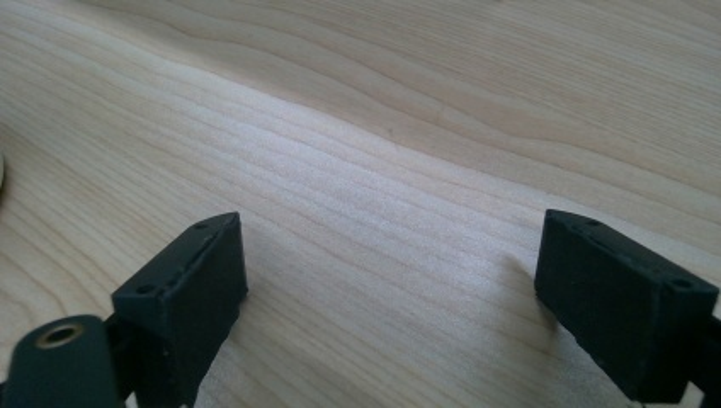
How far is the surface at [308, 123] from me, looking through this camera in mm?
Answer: about 129 mm
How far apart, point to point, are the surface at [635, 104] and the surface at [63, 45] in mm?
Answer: about 222 mm
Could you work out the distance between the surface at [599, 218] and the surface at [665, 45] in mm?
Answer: about 94 mm
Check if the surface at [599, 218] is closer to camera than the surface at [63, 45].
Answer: yep
